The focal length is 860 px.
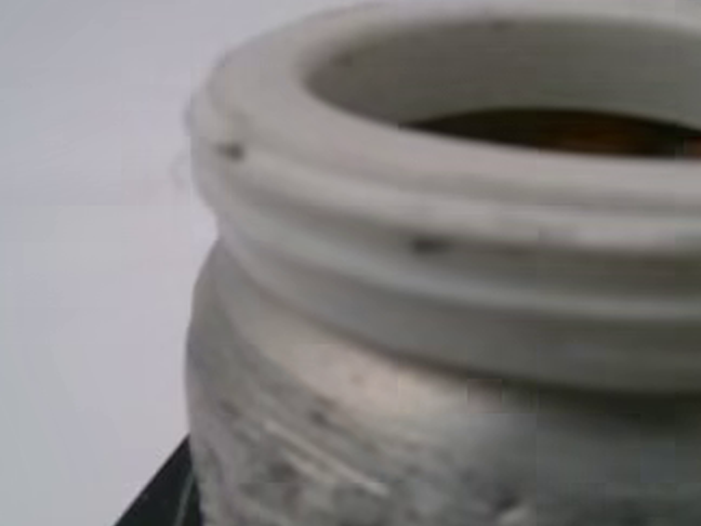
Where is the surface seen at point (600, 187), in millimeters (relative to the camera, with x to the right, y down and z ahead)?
(25, -7, 83)

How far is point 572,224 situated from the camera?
0.079 m

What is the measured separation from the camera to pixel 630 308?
0.256 ft

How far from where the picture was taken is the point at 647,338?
7.9 centimetres

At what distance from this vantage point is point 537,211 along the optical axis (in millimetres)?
79

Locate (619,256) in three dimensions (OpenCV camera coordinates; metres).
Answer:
(0.025, -0.001, 0.079)

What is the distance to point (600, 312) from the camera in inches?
3.03

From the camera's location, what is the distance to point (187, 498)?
64 mm

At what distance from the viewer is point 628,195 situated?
83mm

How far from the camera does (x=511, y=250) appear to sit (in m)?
0.077

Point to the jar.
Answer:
[602,505]
